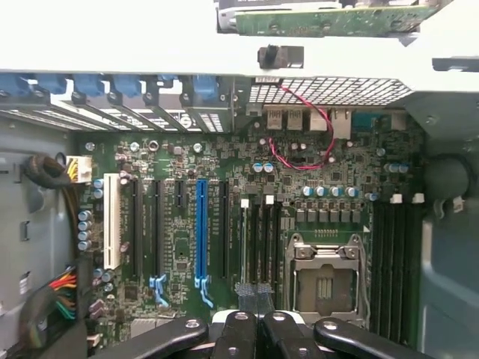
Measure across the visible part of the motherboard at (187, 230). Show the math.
Actual size: about 27.7 cm
Opposite edges: (79, 239), (373, 217)
Apparent size = sqrt((373 - 79)^2 + (239 - 217)^2) = 295 px
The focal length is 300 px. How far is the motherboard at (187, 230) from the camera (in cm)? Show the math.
Distance from the camera = focal length * actual size / apparent size = 300 * 27.7 / 295 = 28.2 cm
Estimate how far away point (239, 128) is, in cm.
27.8
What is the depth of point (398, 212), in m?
0.278
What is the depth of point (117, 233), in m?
0.273
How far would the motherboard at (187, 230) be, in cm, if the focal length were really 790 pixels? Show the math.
Distance from the camera = focal length * actual size / apparent size = 790 * 27.7 / 295 = 74.2 cm
